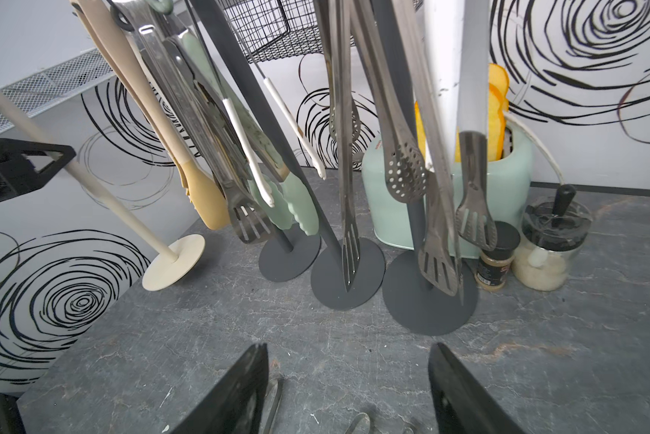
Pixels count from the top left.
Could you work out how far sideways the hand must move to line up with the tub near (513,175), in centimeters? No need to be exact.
My estimate is 19 cm to the right.

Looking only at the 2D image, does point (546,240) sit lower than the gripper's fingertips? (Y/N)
N.

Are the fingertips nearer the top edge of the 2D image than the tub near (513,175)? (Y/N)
N.

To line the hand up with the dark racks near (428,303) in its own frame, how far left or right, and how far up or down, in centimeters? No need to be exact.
Move 12 cm to the right and 19 cm down.

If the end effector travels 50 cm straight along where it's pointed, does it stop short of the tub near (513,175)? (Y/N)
N.

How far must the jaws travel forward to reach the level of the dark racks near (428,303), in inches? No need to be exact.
It's 9 in.

